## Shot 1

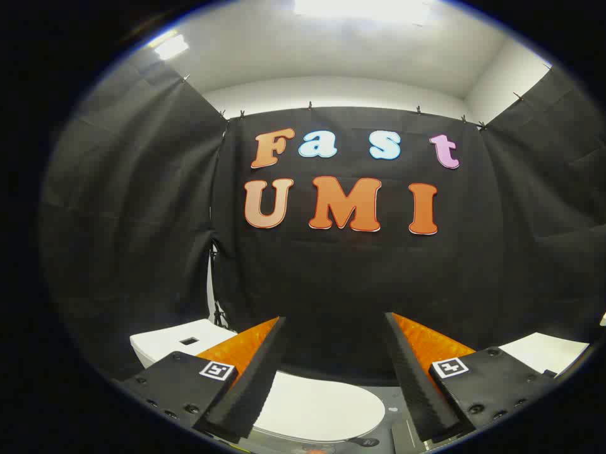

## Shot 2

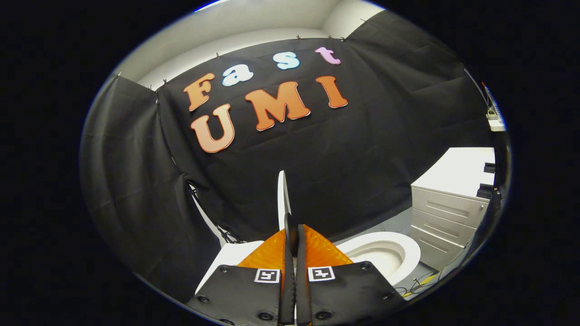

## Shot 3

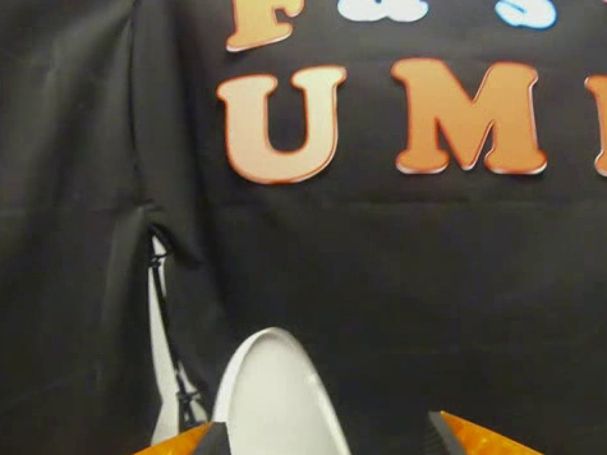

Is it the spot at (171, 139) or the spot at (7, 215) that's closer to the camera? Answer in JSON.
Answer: {"value": "spot at (7, 215)"}
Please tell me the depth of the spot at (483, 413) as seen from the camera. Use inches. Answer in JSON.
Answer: {"value_in": 38.2}
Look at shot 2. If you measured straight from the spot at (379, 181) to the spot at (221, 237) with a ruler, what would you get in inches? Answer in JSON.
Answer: {"value_in": 56.6}
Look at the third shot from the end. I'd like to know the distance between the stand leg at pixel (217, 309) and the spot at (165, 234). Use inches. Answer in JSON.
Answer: {"value_in": 27.6}
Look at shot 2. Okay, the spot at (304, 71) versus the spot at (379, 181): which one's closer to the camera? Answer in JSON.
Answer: {"value": "spot at (304, 71)"}
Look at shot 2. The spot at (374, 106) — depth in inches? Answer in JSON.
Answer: {"value_in": 38.7}
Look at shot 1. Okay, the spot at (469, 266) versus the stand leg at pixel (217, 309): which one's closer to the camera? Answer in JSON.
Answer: {"value": "spot at (469, 266)"}
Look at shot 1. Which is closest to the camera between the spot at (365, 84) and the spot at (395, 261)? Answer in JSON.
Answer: {"value": "spot at (395, 261)"}
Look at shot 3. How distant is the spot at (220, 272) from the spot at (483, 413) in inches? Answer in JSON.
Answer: {"value_in": 33.8}
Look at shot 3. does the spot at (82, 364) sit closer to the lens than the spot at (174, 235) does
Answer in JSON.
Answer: {"value": true}
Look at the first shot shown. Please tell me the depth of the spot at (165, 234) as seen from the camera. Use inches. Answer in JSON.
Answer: {"value_in": 39.2}
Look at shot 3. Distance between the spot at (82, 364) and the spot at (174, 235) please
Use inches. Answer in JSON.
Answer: {"value_in": 18.0}
